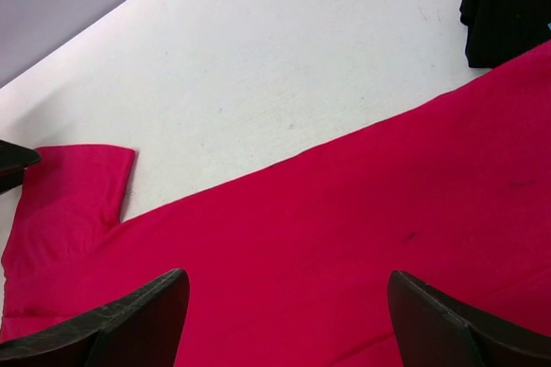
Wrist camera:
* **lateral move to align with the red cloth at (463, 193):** Right: 0.128 meters.
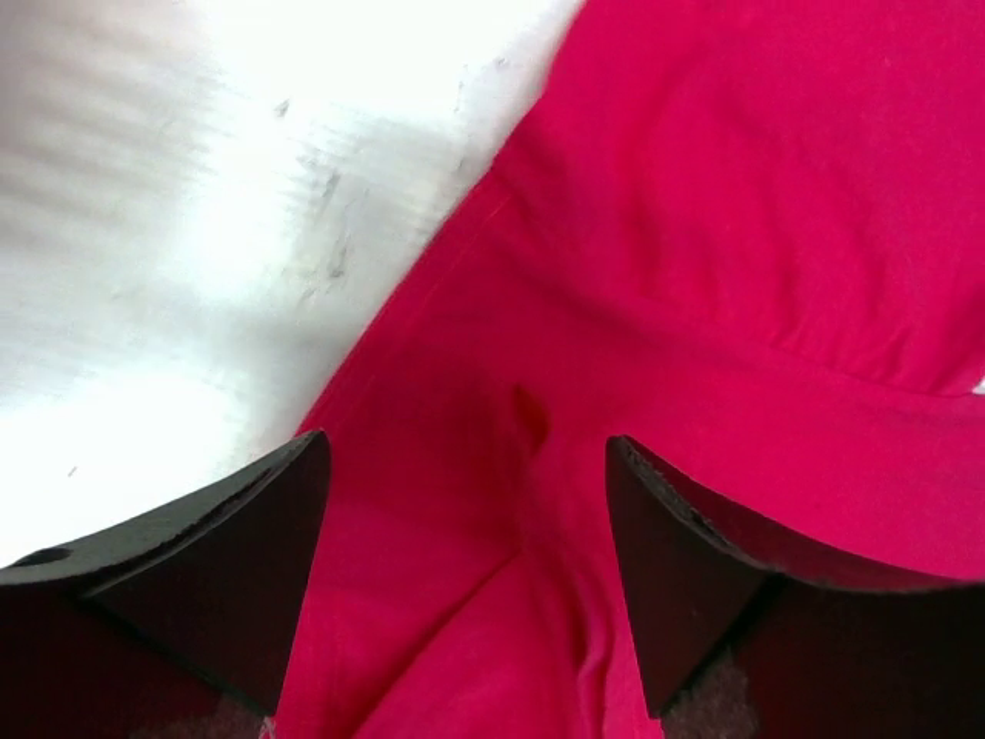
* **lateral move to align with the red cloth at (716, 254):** Right: 0.074 meters.
